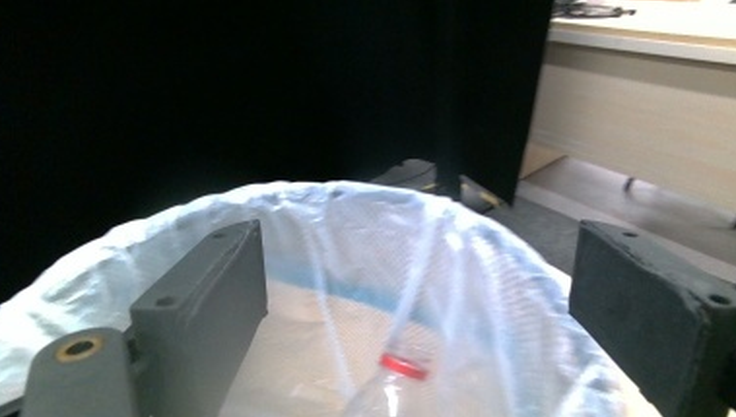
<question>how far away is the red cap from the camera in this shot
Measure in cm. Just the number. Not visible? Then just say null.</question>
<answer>27.8</answer>
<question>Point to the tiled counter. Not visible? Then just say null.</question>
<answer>null</answer>
